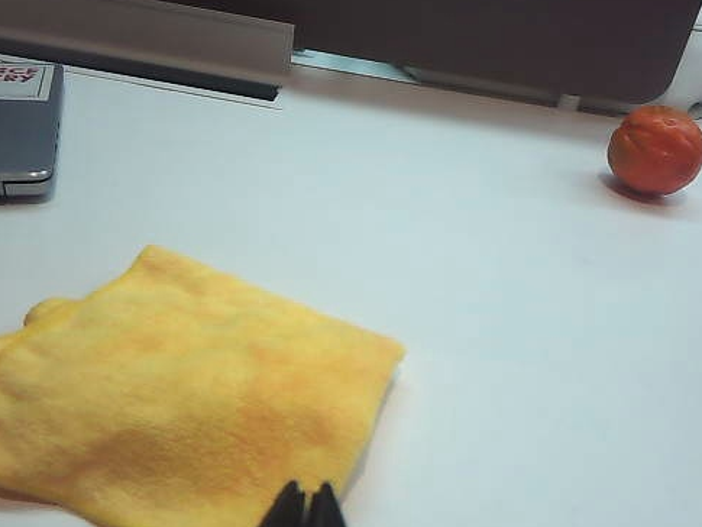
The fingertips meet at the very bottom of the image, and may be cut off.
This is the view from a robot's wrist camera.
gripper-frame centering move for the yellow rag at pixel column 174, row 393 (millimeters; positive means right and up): -73, -104
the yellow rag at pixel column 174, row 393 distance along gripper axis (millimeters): 133
